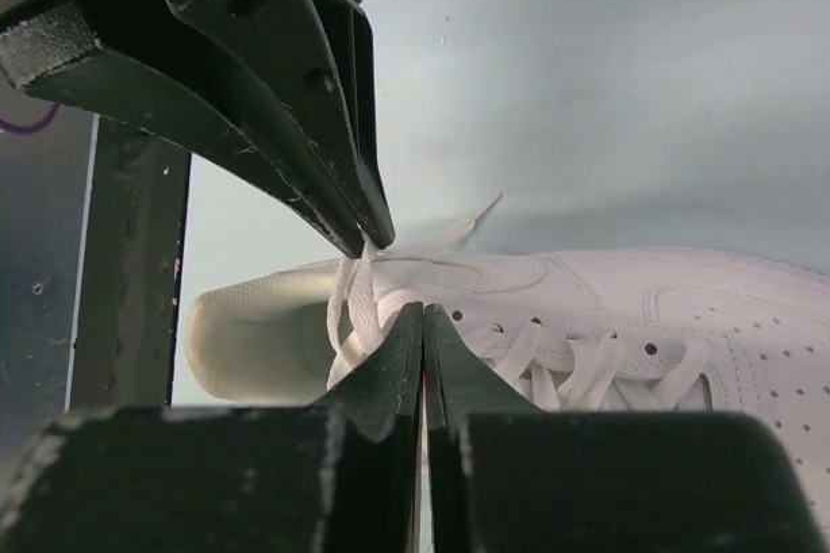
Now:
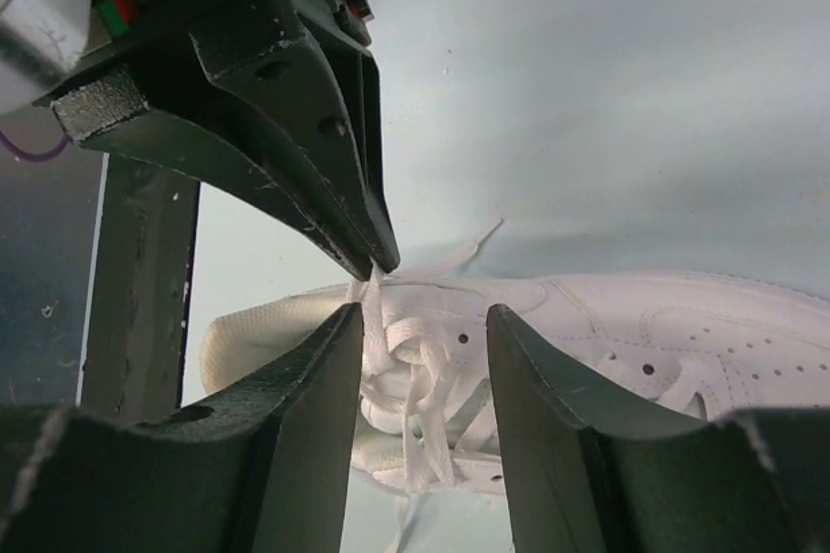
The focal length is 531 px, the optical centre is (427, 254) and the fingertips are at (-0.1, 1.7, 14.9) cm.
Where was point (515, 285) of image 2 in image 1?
[513, 262]
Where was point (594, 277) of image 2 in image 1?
[595, 255]
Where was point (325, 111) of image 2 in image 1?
[310, 61]
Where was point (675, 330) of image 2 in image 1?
[679, 309]
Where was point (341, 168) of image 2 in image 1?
[329, 129]
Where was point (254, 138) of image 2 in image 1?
[231, 95]
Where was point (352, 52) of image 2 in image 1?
[342, 4]
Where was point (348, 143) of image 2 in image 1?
[336, 101]
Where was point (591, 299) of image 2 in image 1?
[592, 276]
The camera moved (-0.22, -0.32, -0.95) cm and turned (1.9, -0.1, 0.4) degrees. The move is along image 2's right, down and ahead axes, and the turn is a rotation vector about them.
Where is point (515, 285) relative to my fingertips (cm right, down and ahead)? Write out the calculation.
In image 1: (513, 262)
Lens distortion: small
Without the rotation = (513, 262) rotated by (-1.9, 0.1, -0.4) degrees = (514, 279)
Disparity in y = 279 - 285 = -6 px, too small to triangulate
Depth by eye ≈ 22.3 cm
Right of the camera = (x - centre x) · depth / focal length = (515 - 427) · 22.3 / 531 = 3.7 cm
Down from the camera = (y - centre y) · depth / focal length = (285 - 254) · 22.3 / 531 = 1.3 cm
From the fingertips = (right, down, depth) - fingertips = (3.7, 1.3, 22.3) - (-0.1, 1.7, 14.9) = (3.8, -0.4, 7.4) cm
Between the fingers? no
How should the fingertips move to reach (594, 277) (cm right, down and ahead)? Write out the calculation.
In image 1: (595, 255)
Lens distortion: small
Without the rotation = (595, 255) rotated by (-1.9, 0.1, -0.4) degrees = (596, 271)
Disparity in y = 271 - 277 = -6 px, too small to triangulate
Depth by eye ≈ 23.2 cm
Right of the camera = (x - centre x) · depth / focal length = (594 - 427) · 23.2 / 531 = 7.3 cm
Down from the camera = (y - centre y) · depth / focal length = (277 - 254) · 23.2 / 531 = 1.0 cm
From the fingertips = (right, down, depth) - fingertips = (7.3, 1.0, 23.2) - (-0.1, 1.7, 14.9) = (7.4, -0.7, 8.3) cm
Between the fingers? no
